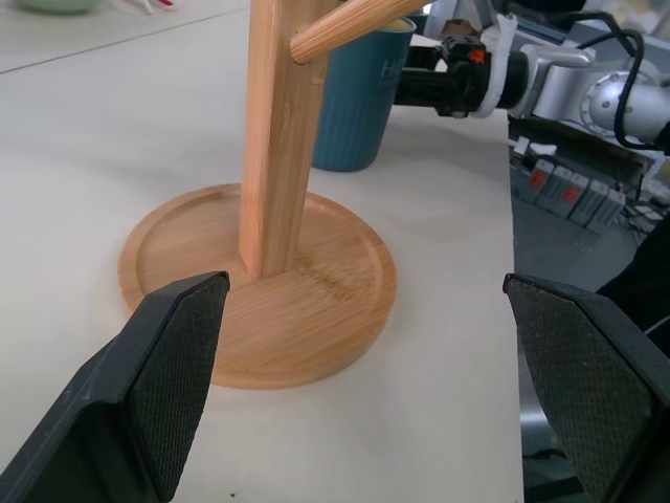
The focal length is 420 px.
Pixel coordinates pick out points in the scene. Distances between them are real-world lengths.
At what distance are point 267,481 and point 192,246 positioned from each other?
0.366ft

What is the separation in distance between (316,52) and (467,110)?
0.252 metres

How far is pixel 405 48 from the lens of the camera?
25.7 cm

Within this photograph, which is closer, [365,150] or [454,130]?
[365,150]

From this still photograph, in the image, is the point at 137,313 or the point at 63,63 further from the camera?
the point at 63,63

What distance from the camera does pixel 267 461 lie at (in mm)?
144

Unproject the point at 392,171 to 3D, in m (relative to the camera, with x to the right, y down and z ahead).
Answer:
(0.044, -0.062, 0.317)

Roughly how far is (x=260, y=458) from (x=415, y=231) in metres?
0.168

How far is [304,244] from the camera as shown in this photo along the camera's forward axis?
218 millimetres

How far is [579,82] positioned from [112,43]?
0.433m

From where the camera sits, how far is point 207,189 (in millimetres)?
232

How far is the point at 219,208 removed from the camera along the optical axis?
0.743 feet

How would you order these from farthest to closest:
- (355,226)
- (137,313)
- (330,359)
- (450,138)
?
(450,138) > (355,226) > (330,359) > (137,313)

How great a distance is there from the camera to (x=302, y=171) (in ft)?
0.534

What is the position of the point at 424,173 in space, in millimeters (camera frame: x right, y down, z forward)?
(71, -62, 325)

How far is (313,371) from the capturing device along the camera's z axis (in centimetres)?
16.5

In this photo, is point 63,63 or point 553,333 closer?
point 553,333

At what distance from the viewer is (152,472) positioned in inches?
2.52

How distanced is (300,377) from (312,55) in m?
0.116

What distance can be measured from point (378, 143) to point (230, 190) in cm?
12.3

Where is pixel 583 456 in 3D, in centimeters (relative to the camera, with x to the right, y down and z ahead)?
(4.4, 3.6, 7.1)

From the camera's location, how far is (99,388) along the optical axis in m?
0.058

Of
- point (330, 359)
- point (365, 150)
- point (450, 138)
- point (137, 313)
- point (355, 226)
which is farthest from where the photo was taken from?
point (450, 138)
